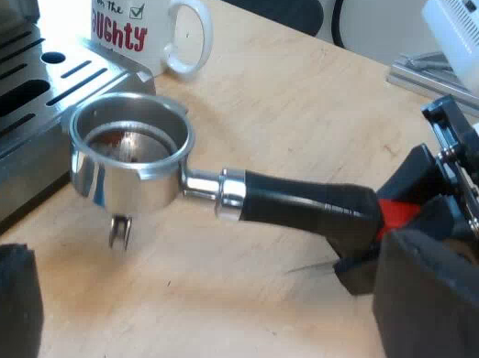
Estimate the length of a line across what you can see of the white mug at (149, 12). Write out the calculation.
Physical span ≈ 10.8 cm
Endpoints: (92, 12), (208, 12)
Span in the image = 208 - 92 = 116 px
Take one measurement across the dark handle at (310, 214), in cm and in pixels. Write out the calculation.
Physical span ≈ 6.9 cm
Endpoints: (243, 206), (381, 224)
Span in the image = √((381 - 243)² + (224 - 206)²) = 139 px
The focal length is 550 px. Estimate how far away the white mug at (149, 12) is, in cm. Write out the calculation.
Distance from the camera = focal length × physical span / span in the image = 550 × 10.8 / 116 = 51.2 cm
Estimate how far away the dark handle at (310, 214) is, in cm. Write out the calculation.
Distance from the camera = focal length × physical span / span in the image = 550 × 6.9 / 139 = 27.3 cm
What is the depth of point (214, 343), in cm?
33.2
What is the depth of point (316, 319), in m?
0.356
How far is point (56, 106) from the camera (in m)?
0.391
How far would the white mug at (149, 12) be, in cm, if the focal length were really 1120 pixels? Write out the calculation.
Distance from the camera = focal length × physical span / span in the image = 1120 × 10.8 / 116 = 104.3 cm
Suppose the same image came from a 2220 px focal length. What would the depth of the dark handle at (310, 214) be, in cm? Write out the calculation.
Distance from the camera = focal length × physical span / span in the image = 2220 × 6.9 / 139 = 110.2 cm
